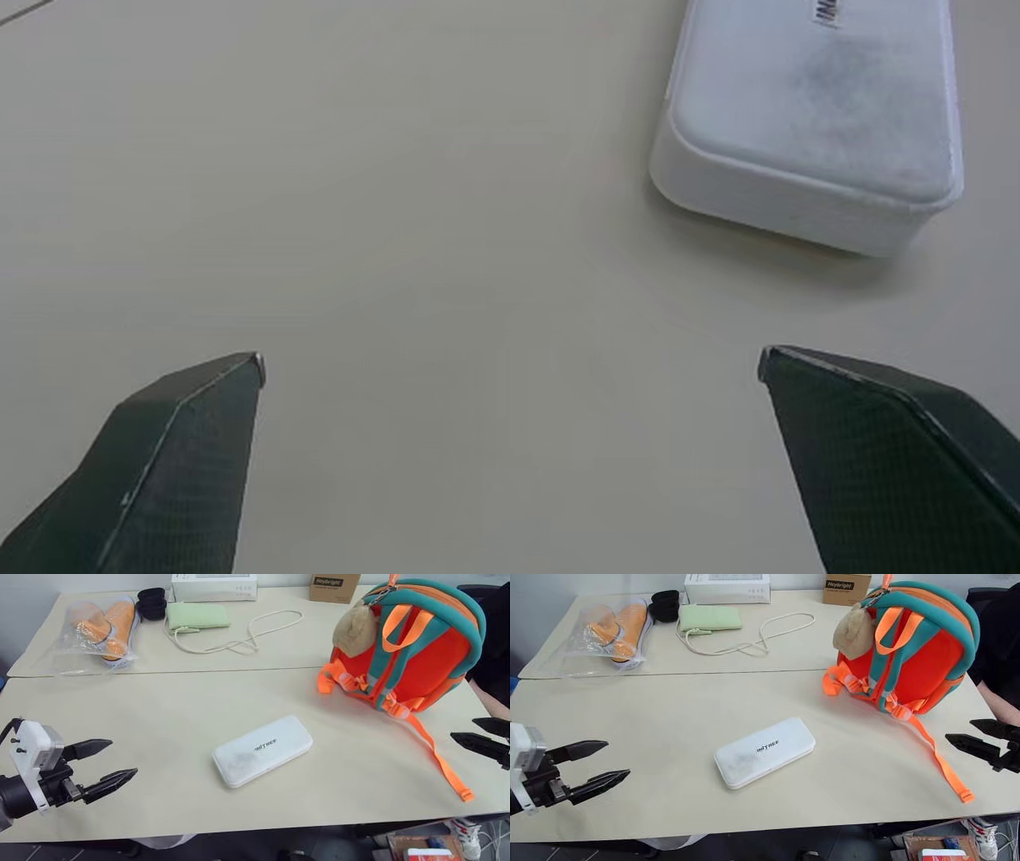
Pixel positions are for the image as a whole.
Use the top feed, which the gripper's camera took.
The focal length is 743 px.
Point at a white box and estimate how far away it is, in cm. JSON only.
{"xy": [814, 54], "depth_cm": 21.6}
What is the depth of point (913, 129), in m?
0.20
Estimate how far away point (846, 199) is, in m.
0.20
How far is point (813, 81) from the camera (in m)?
0.21
